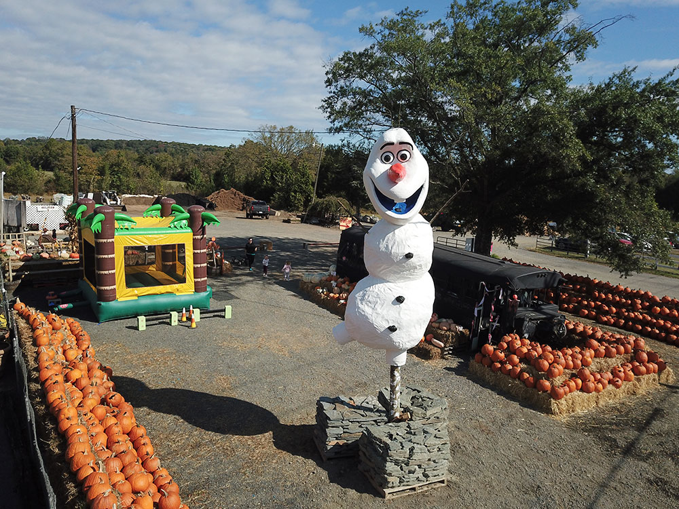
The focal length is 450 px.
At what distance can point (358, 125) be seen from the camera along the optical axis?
18844mm

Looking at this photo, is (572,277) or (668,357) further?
(572,277)

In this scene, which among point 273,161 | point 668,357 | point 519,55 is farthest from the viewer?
point 273,161

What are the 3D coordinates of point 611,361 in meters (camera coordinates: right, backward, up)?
(5.60, -9.29, -2.20)

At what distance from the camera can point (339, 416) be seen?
6242 millimetres

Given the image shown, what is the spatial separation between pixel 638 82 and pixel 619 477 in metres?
13.9

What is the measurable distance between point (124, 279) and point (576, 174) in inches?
569

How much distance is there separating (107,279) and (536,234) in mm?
15304

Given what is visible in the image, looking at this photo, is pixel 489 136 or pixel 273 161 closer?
pixel 489 136

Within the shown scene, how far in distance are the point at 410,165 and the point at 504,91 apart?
13.0 meters

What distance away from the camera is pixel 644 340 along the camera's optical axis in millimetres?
12508

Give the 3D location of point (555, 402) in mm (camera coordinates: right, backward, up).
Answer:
(3759, -7867, -2575)

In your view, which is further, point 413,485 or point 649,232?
point 649,232

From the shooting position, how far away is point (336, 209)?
37969mm

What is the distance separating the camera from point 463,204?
18.3 meters

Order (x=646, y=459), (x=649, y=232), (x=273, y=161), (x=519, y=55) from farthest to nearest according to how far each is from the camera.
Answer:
(x=273, y=161) → (x=519, y=55) → (x=649, y=232) → (x=646, y=459)

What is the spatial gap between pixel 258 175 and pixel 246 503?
4884cm

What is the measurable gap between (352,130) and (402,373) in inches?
492

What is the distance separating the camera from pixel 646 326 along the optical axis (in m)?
13.0

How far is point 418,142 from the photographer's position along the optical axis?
704 inches

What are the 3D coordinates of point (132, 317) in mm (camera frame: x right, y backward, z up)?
(-5542, -12094, -1702)

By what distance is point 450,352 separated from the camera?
10.5 m

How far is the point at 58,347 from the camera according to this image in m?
7.71
